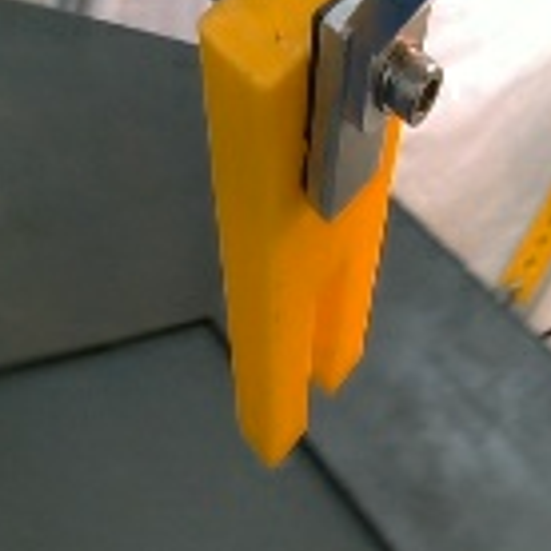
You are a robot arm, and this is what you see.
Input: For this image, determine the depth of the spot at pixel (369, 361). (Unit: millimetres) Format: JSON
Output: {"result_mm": 582}
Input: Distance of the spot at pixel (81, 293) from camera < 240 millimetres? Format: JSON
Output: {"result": false}
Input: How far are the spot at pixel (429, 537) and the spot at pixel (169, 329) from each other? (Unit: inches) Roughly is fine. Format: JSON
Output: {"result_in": 10}
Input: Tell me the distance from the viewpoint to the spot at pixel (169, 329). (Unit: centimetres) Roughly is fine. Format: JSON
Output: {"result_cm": 58}
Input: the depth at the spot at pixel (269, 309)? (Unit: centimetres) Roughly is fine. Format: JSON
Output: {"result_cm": 17}
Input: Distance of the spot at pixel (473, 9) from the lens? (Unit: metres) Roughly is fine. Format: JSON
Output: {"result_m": 0.71}
